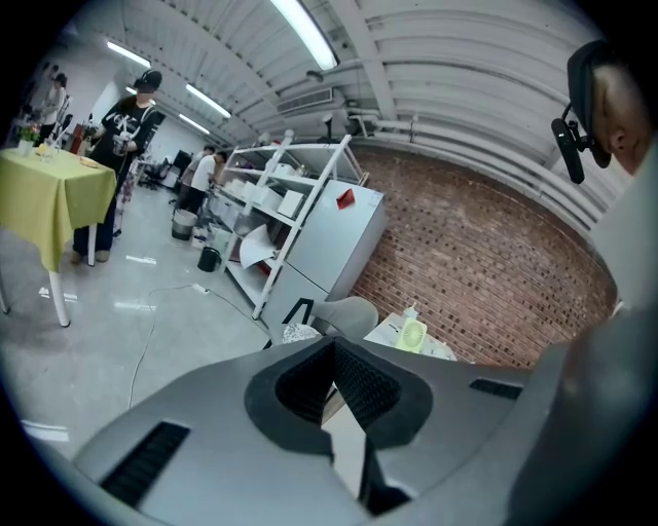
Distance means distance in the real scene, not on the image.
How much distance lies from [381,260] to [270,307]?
1210 millimetres

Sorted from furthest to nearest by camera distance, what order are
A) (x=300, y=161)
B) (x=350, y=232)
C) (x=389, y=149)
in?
(x=300, y=161) > (x=389, y=149) > (x=350, y=232)

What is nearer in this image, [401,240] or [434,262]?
[434,262]

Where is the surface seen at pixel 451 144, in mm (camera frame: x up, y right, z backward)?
(1209, 1236, -1135)

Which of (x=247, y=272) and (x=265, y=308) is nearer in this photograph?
(x=265, y=308)

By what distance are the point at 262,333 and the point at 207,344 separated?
0.525m

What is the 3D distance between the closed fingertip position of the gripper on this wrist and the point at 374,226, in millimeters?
1233

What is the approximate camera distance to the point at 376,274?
5.242 feet

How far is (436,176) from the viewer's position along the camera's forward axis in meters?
1.442

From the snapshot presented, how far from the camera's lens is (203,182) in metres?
2.223

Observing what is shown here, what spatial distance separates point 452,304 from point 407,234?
0.824 metres

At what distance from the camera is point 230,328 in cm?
112.9

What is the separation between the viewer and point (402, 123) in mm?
1244

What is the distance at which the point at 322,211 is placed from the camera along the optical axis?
127.2cm

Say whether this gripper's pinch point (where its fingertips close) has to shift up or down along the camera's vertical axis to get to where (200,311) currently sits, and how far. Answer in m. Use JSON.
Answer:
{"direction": "down", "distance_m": 0.383}

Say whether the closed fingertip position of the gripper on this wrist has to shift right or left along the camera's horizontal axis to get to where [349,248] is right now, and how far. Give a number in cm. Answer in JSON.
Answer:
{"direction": "right", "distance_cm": 11.7}

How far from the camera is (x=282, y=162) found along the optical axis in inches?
82.52

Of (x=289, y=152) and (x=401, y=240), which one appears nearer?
(x=401, y=240)

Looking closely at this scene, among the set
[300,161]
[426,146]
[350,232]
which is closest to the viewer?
[350,232]

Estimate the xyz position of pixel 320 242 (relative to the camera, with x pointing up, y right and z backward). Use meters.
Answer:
(0.146, -0.093, -1.233)

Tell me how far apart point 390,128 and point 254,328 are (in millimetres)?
2682

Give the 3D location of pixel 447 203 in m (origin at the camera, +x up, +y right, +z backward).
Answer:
(0.603, 1.216, -1.360)

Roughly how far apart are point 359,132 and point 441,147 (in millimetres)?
1178

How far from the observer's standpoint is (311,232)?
50.70 inches

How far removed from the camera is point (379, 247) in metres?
1.631

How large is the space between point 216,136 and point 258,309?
21.997ft

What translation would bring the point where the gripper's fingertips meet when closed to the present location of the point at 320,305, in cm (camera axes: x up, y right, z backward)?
(-25.1, -8.7, -92.6)
